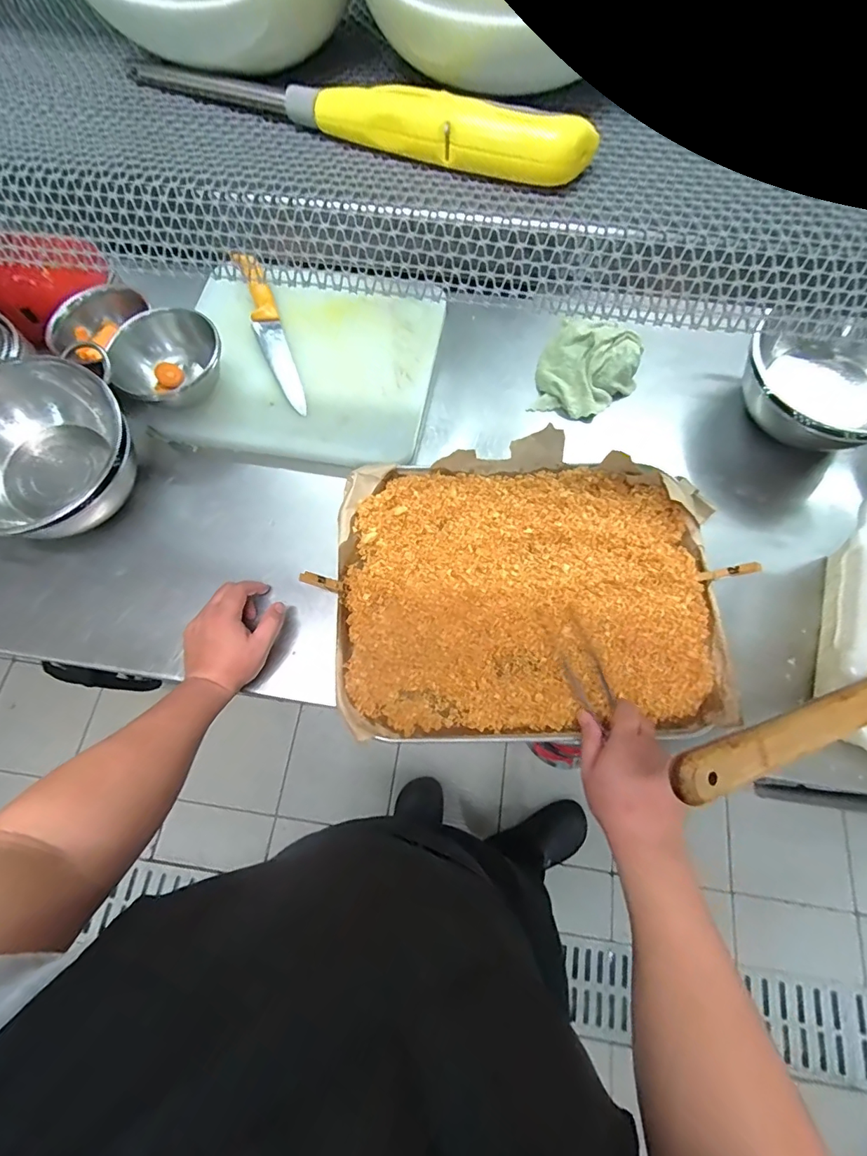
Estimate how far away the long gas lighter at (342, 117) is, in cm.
24.7
